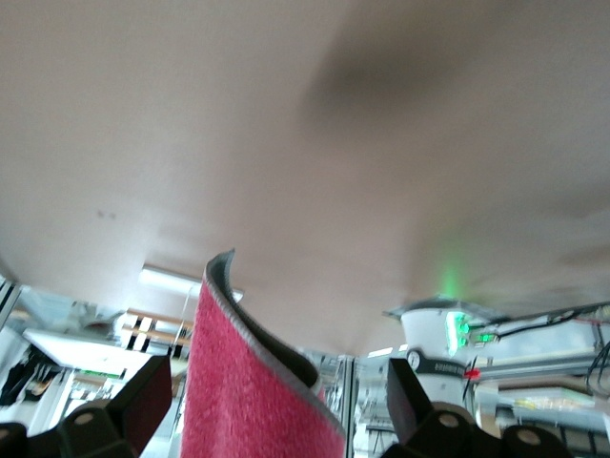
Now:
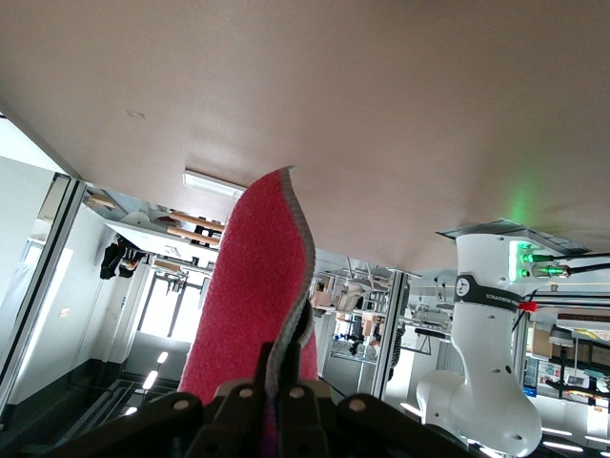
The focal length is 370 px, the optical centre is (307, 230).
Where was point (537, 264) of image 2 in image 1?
[472, 332]
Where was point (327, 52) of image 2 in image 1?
[294, 163]
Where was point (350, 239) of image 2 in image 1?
[302, 328]
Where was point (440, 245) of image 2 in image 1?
[387, 326]
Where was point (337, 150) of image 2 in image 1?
[296, 241]
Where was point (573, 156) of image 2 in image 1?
[483, 236]
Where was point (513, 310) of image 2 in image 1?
[460, 378]
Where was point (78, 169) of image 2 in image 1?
[18, 272]
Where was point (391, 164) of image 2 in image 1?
[343, 251]
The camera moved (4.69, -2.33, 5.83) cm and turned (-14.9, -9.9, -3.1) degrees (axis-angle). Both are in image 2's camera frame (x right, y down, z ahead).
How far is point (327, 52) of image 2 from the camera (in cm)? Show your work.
In image 1: (294, 163)
Lens distortion: small
With the camera's turn undone = (294, 163) rotated by (14.9, 9.9, 3.1) degrees = (367, 56)
Disparity in x = 367 − 327 = 40 px
Pixels from centre = 367 − 307 = 60 px
Depth = (focal length × move right − pixels from centre × move ahead) ÷ disparity = (370 × 4.69 − 60 × 5.83) ÷ 40 = (1735.3 − 349.8) ÷ 40 = 1385.5 ÷ 40 = 34.6 cm
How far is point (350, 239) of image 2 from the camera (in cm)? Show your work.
In image 1: (302, 328)
Lens distortion: small
With the camera's turn undone = (302, 328) rotated by (14.9, 9.9, 3.1) degrees = (363, 231)
Disparity in x = 363 − 350 = 13 px
Pixels from centre = 363 − 307 = 56 px
Depth = (focal length × move right − pixels from centre × move ahead) ÷ disparity = (370 × 4.69 − 56 × 5.83) ÷ 13 = (1735.3 − 326.48) ÷ 13 = 1408.82 ÷ 13 = 108.4 cm
